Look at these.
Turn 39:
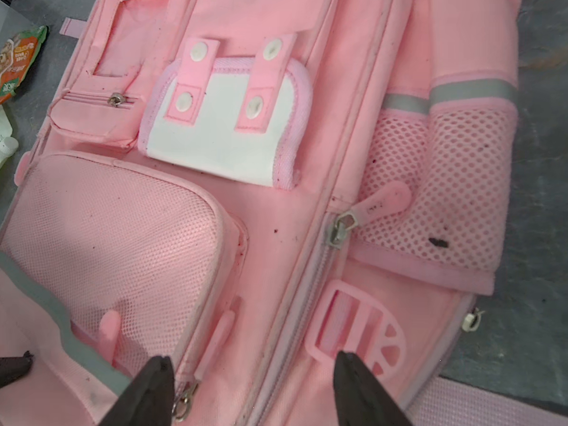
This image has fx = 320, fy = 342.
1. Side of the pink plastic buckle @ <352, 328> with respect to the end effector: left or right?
Right, I think.
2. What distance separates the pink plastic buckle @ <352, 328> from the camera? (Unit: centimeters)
I'd estimate 13.5cm.
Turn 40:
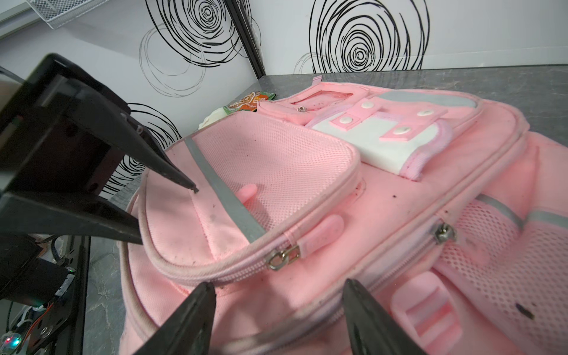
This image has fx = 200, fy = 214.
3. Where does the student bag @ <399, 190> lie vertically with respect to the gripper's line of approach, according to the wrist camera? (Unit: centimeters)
A correction of 2.3cm up.
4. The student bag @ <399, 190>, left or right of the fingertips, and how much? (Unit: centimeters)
7.9cm to the right, approximately.
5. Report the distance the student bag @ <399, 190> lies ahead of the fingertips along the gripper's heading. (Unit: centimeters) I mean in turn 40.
The student bag @ <399, 190>: 4.7cm.
